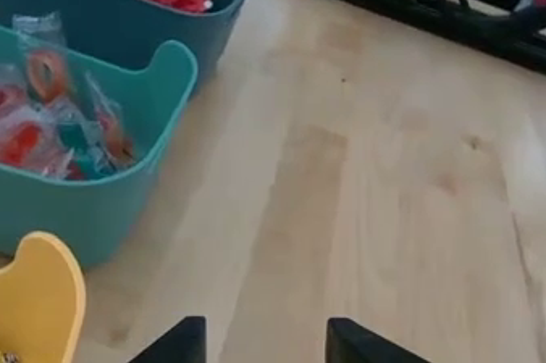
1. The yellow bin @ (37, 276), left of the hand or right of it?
Left, that's it.
